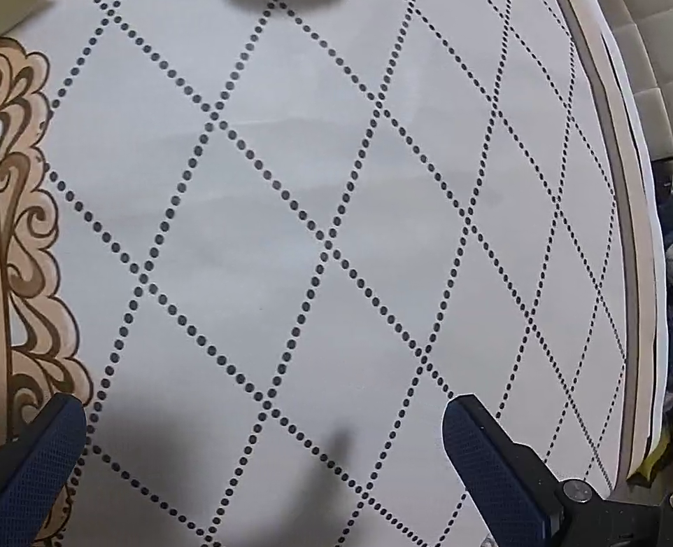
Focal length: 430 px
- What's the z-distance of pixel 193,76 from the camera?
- 0.144 meters from the camera.
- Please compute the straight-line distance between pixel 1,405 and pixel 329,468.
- That's roughly 0.133 meters.
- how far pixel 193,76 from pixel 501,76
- They're about 0.158 meters apart.
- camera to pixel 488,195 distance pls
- Roughly 0.195 meters from the viewpoint.
